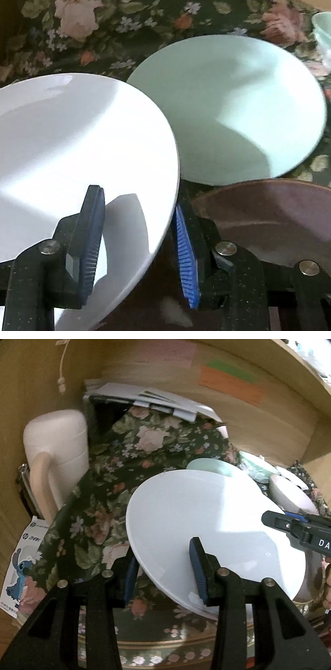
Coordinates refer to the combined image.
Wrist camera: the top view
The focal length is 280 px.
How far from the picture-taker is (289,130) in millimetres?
213

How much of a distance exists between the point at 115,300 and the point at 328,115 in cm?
23.1

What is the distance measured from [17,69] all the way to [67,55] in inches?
2.82

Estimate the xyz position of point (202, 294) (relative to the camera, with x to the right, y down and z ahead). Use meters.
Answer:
(0.011, 0.036, 0.071)

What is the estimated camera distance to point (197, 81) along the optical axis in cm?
26.8

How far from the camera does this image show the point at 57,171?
0.525 ft

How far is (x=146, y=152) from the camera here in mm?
139

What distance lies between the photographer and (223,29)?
0.270 metres

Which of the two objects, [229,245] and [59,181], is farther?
[59,181]

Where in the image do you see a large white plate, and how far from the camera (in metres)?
[34,153], 0.170 metres

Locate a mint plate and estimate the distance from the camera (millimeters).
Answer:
[232,108], 241 millimeters

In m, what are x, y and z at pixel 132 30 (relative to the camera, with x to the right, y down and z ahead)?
(-0.035, -0.147, 0.279)

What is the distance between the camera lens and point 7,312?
0.053 meters

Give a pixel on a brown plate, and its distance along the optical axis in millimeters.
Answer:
(329, 231), 156 millimeters

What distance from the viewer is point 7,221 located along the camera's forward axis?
142 mm

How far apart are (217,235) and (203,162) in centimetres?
12.3

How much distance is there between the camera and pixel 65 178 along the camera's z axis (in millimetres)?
156

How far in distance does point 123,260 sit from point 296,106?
199mm

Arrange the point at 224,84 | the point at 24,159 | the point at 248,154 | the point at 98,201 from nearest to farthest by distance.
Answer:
the point at 98,201, the point at 24,159, the point at 248,154, the point at 224,84

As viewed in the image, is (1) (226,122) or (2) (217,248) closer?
(2) (217,248)
